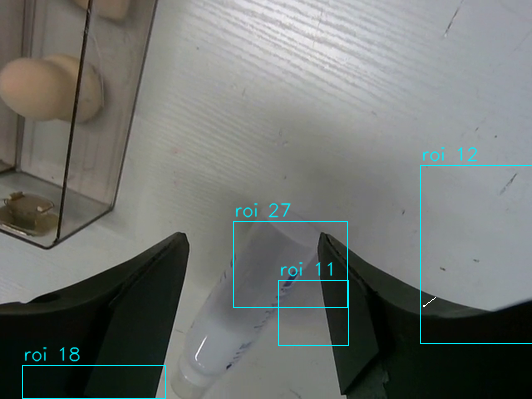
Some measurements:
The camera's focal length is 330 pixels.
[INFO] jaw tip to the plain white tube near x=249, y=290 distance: 2.5 inches
